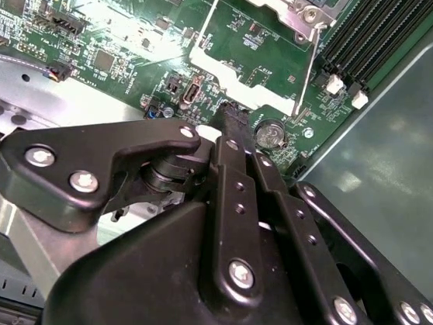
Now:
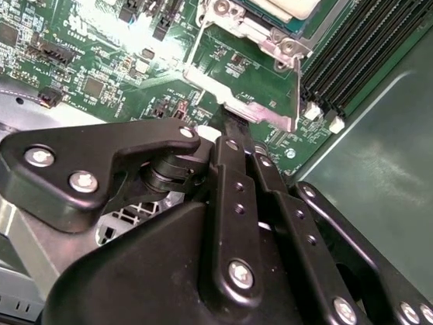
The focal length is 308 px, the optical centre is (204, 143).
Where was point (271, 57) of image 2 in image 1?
[290, 29]
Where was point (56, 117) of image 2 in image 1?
[63, 96]
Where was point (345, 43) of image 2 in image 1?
[371, 12]
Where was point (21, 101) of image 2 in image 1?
[27, 79]
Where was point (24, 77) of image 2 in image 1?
[31, 50]
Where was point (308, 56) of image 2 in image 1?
[331, 25]
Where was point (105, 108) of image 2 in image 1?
[115, 83]
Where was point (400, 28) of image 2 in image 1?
out of view
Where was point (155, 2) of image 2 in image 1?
out of view
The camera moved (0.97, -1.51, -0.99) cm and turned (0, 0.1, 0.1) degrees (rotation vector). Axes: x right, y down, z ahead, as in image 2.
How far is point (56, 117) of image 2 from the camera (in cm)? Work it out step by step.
Match in image 1: (63, 96)
Lens distortion: small
Corrected for the turn = (63, 96) rotated by (0, -0.1, -0.1) degrees = (62, 96)
Disparity in y = 96 - 117 = -21 px
Pixels from centre = 96 - 143 = -47 px
Depth = (focal length * move down - pixels from centre * move ahead) / disparity = (308 * (-1.51) - (-47) * (-0.99)) / (-21) = (-465.08 - 46.53) / (-21) = -511.61 / (-21) = 24.4 cm
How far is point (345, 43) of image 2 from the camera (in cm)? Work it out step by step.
Match in image 1: (371, 12)
Lens distortion: small
Corrected for the turn = (371, 12) rotated by (0, -0.1, -0.1) degrees = (370, 12)
Disparity in y = 12 - 43 = -31 px
Pixels from centre = 12 - 143 = -131 px
Depth = (focal length * move down - pixels from centre * move ahead) / disparity = (308 * (-1.51) - (-131) * (-0.99)) / (-31) = (-465.08 - 129.69) / (-31) = -594.77 / (-31) = 19.2 cm
